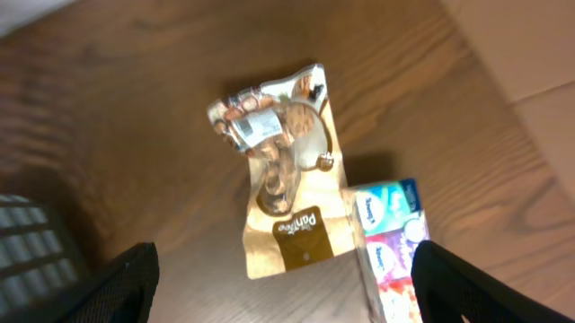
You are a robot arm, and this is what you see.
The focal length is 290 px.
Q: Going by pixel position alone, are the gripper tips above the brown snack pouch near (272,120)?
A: no
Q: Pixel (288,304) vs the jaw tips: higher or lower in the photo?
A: lower
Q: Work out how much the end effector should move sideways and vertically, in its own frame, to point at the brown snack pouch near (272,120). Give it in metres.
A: 0.016 m left, 0.028 m down
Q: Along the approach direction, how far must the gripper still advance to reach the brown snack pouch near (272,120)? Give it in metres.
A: approximately 0.256 m
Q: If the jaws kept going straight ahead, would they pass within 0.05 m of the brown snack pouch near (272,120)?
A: yes
